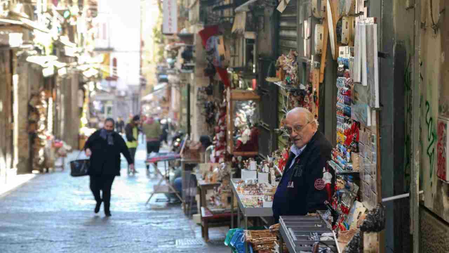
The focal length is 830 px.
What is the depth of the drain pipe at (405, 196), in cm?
513.3
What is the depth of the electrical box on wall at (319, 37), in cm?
847.7
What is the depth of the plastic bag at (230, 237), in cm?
810.9
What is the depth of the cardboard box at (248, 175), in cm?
1018.0
